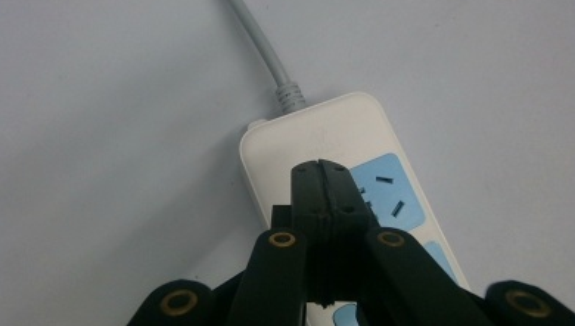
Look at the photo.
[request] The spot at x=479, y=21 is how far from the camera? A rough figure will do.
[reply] 20 centimetres
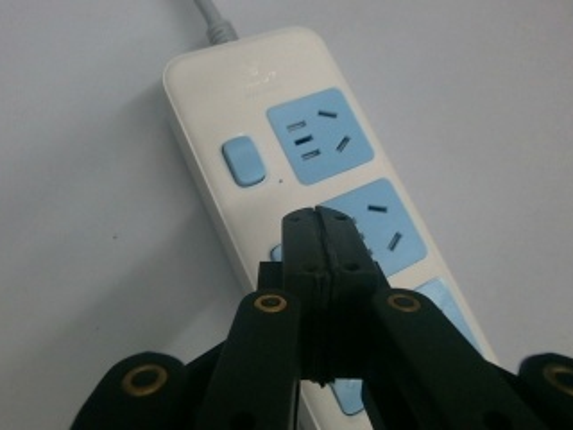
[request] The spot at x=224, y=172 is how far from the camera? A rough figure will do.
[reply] 14 centimetres
